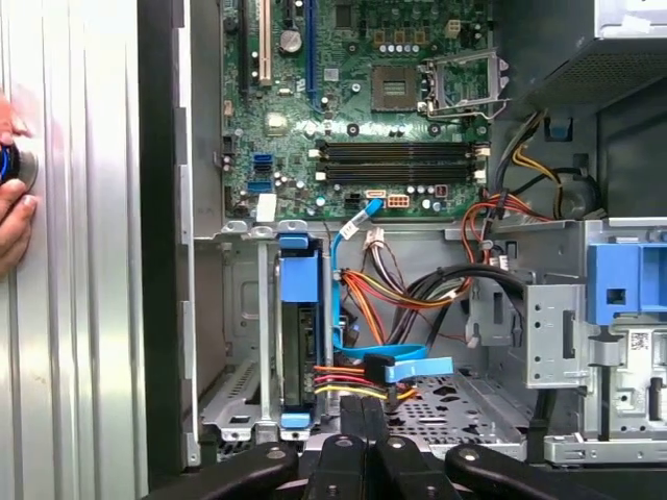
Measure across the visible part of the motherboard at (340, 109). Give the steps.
True size ~ 24.4 cm
Endpoints: (222, 109), (492, 109)
Size in pixels = 492 - 222 = 270 px
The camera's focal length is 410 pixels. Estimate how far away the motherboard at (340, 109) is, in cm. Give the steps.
Depth = focal length * true size / size in pixels = 410 * 24.4 / 270 = 37.1 cm
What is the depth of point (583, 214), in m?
0.390
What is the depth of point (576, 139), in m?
0.391
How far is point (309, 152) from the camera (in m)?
0.381
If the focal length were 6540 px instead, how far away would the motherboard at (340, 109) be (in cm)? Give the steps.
Depth = focal length * true size / size in pixels = 6540 * 24.4 / 270 = 591.0 cm
